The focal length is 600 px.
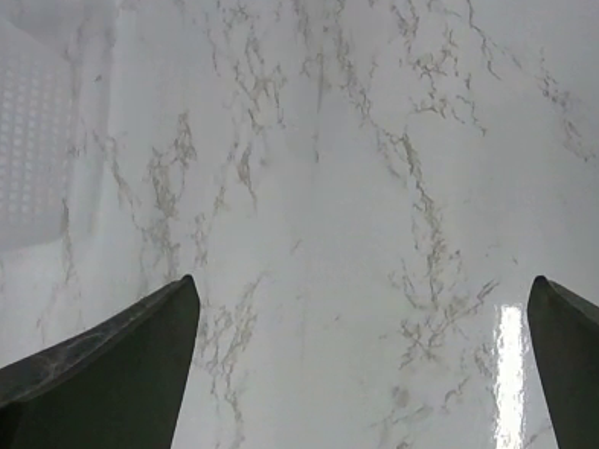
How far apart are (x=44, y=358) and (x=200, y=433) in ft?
1.331

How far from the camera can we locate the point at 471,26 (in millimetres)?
352

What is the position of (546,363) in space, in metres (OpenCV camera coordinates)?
(0.058, 0.033, 0.135)

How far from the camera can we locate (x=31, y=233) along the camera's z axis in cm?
61.6

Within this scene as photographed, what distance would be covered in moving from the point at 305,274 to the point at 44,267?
36.3 centimetres

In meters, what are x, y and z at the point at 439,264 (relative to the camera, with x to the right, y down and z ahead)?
(0.085, 0.024, 0.354)

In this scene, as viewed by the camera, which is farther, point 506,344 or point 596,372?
point 506,344

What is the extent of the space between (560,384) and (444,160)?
24.7 cm

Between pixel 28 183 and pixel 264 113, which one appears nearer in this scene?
pixel 264 113

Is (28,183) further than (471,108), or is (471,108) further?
(28,183)

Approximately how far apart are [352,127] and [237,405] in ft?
0.737

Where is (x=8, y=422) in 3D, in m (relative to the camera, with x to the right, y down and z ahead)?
(-0.035, 0.024, 0.078)

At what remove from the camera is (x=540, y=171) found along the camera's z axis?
31.7 centimetres

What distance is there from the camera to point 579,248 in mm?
299

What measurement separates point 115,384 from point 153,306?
0.081ft

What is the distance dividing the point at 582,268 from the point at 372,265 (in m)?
0.134

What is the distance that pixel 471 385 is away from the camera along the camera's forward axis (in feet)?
1.095

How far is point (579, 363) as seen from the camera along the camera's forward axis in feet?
0.367

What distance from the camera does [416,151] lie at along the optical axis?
0.371 m

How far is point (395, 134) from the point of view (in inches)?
15.07

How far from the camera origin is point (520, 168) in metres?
0.325

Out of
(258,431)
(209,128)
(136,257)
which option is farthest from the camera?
(136,257)

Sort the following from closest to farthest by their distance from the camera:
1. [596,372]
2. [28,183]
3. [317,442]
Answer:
[596,372] < [317,442] < [28,183]
